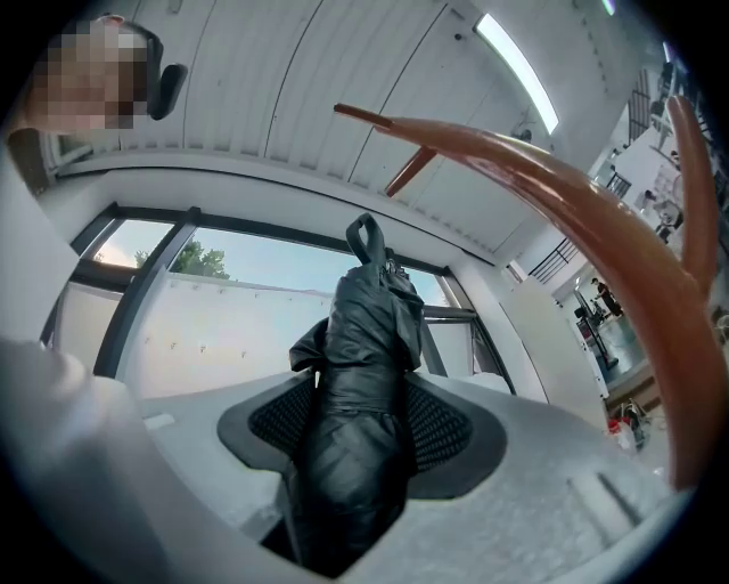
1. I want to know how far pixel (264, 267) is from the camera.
That's 106.9 cm.
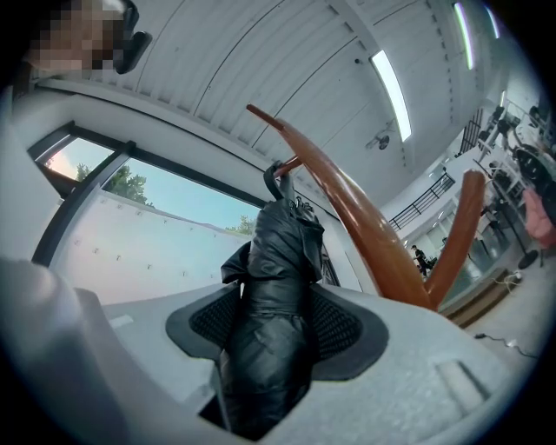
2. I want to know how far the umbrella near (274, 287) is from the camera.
That's 9.2 cm.
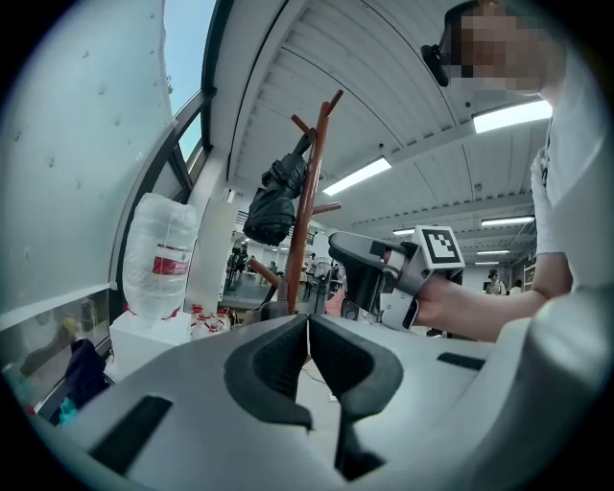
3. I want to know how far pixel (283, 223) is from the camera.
That's 26.1 cm.
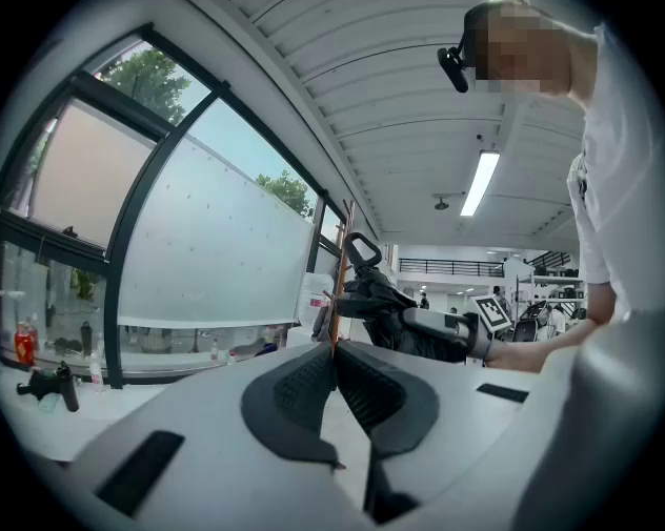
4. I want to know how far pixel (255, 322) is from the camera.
That's 134.7 cm.
